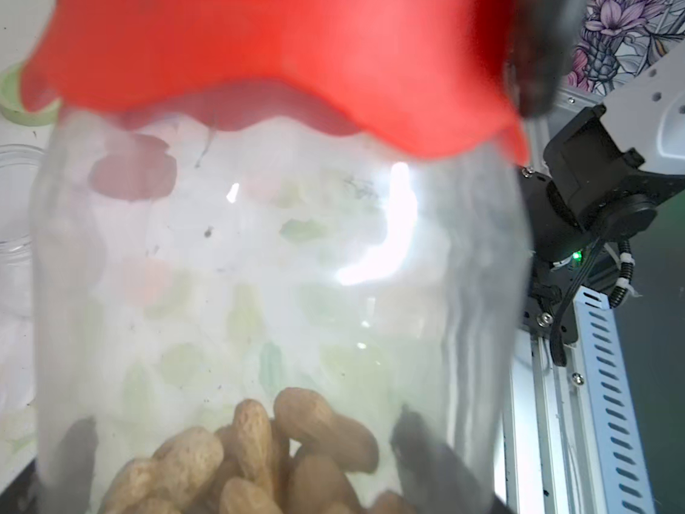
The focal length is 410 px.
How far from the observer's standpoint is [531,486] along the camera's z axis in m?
0.371

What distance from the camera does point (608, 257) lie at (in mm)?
486

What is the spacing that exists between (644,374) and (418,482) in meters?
0.451

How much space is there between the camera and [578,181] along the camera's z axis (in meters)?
0.369

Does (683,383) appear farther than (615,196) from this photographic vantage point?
Yes

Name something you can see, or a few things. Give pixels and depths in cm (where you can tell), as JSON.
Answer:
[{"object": "clear jar", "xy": [277, 270]}, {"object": "light green lid", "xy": [9, 97], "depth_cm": 35.3}]

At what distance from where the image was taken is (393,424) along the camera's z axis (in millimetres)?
245

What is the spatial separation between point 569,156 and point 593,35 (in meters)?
0.352

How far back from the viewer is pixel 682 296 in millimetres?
531

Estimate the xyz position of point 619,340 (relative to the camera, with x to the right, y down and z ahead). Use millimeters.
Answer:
(255, 71, 473)

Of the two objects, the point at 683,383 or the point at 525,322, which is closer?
the point at 525,322

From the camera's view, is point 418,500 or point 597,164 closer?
point 418,500

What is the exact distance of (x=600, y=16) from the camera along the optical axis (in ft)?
1.953

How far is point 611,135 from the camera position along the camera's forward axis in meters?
0.341

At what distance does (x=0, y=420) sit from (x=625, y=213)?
47.3 cm

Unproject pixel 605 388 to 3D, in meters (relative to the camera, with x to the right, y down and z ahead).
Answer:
(0.222, 0.105, 0.437)

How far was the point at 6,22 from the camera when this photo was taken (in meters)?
0.396

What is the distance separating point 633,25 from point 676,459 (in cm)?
48.1
